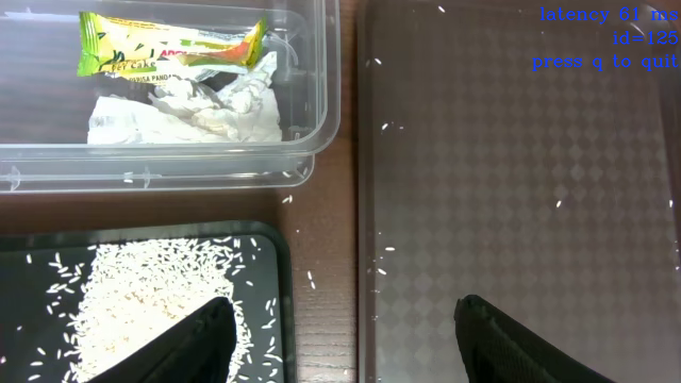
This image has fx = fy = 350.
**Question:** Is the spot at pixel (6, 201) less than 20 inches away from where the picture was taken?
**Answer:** yep

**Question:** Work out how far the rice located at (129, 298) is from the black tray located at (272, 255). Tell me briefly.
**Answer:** Just about 3.9 inches.

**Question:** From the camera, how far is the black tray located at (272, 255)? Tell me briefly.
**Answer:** Depth: 10.0 inches.

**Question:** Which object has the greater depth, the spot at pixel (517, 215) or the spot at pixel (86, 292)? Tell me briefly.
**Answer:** The spot at pixel (517, 215), by depth.

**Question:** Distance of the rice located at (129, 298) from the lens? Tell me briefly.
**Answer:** About 9.2 inches.

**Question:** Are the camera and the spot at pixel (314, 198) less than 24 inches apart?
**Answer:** yep

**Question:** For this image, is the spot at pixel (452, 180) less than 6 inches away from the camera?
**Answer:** nope

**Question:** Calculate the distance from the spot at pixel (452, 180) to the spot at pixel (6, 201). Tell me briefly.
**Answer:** roughly 12.7 inches

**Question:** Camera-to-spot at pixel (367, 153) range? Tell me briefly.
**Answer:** Maybe 10.8 inches.

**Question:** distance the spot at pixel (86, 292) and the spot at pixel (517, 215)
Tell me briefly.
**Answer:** Approximately 12.8 inches.

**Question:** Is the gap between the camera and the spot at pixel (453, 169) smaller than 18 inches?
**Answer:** yep

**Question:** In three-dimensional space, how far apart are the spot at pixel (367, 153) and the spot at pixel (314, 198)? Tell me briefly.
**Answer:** Around 2.2 inches.

